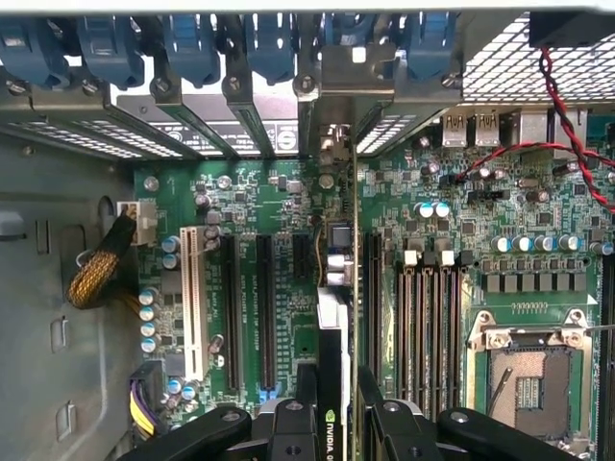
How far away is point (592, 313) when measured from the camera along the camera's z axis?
8.87 inches

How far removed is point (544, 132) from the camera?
190mm

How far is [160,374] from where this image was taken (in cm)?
21.9

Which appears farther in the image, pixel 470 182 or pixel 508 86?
pixel 470 182

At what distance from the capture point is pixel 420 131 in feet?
0.692

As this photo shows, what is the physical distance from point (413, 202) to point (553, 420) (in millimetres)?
159

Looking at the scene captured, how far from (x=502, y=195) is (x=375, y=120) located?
0.119 meters

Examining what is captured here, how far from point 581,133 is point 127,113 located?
20.9 cm

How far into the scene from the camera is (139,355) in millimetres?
222

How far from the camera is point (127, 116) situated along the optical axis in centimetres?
12.1

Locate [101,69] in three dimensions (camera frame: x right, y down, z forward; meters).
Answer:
(-0.052, -0.042, 0.095)

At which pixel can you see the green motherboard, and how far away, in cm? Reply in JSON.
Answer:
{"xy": [250, 191], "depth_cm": 21.8}

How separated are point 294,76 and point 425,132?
0.128 meters

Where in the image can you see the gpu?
(332, 307)

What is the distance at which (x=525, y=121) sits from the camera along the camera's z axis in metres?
0.189

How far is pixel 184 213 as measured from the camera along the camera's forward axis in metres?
0.218

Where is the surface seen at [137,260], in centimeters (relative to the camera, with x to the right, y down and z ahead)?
(-9.8, 1.5, 21.9)

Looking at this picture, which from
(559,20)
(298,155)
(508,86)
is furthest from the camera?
(298,155)
